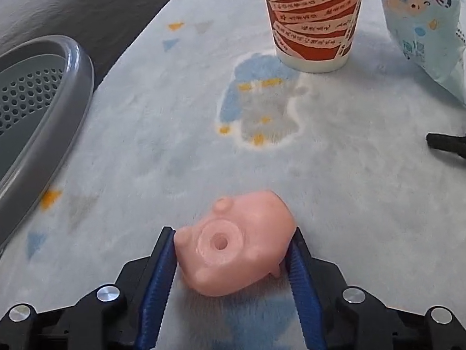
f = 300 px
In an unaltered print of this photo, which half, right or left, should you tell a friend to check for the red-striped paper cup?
right
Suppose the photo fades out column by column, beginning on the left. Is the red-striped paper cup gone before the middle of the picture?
no
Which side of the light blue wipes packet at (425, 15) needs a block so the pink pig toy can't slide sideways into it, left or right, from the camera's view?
left
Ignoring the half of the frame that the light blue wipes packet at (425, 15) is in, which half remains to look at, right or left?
left
